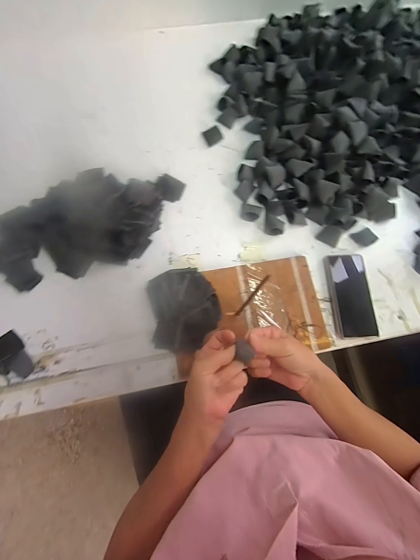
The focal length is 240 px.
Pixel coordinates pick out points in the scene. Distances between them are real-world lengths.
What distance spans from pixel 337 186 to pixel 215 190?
24.1 centimetres

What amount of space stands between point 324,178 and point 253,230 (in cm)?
17.4

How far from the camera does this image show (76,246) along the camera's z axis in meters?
0.453

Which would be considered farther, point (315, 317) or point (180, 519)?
point (315, 317)

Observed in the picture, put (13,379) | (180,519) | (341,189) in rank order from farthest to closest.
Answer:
(341,189) → (13,379) → (180,519)

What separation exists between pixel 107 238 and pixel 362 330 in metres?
0.498

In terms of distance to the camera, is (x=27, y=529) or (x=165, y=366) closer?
(x=165, y=366)

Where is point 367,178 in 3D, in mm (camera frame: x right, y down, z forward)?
(319, -206, 494)

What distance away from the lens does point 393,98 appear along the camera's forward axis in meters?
0.530

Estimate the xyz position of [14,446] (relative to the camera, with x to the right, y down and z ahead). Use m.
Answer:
(-0.844, 0.718, 1.052)

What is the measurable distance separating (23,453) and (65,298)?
1.070 metres

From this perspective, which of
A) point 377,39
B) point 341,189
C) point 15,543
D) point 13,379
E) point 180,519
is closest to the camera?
point 180,519

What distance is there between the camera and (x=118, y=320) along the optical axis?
1.486ft

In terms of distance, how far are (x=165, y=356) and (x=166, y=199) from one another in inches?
12.18

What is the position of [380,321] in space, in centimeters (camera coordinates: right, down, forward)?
(31.7, 7.7, 45.2)

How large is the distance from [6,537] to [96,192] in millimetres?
1439

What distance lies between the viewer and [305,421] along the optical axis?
0.408 m

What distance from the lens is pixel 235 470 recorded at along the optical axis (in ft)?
0.918

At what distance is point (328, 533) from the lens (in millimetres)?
196

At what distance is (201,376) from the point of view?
1.012 feet

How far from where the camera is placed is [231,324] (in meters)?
0.435

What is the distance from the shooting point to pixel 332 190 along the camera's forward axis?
480mm

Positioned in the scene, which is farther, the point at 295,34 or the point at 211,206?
the point at 295,34
